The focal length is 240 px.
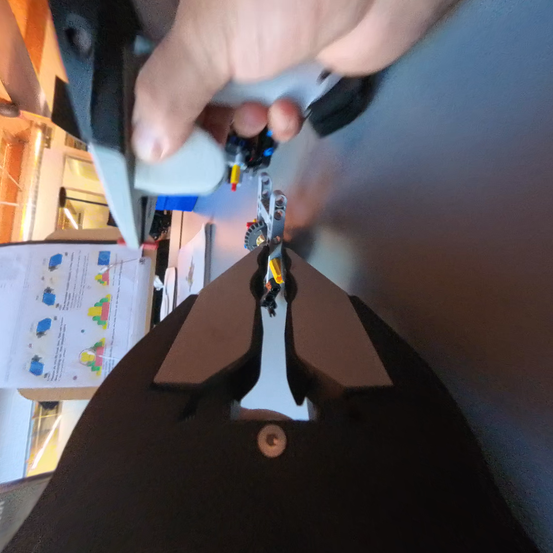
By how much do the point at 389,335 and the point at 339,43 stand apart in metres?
0.107

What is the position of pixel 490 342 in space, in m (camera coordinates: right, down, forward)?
(0.069, 0.021, 0.078)

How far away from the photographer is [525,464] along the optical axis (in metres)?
0.070

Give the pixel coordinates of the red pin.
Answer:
(150, 246)

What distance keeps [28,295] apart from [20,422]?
6.853 meters

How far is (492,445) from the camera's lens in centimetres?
7.6

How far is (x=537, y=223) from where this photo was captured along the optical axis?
0.233 feet

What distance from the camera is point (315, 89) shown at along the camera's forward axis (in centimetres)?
11.7

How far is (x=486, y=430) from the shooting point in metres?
0.078

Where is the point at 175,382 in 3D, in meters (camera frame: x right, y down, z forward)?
(-0.027, 0.028, 0.065)

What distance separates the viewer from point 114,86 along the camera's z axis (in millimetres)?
94

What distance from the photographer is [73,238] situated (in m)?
0.509

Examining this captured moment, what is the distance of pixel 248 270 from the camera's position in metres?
0.110

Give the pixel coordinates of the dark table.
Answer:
(454, 265)

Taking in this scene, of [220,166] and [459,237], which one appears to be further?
[220,166]

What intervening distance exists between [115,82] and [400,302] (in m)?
0.146

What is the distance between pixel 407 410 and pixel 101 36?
149 millimetres

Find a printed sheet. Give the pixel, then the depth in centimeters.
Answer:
(64, 312), 48.1 centimeters

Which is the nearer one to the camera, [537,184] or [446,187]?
[537,184]

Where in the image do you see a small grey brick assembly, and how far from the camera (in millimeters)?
[275,215], 135 millimeters

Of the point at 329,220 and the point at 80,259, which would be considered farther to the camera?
the point at 80,259
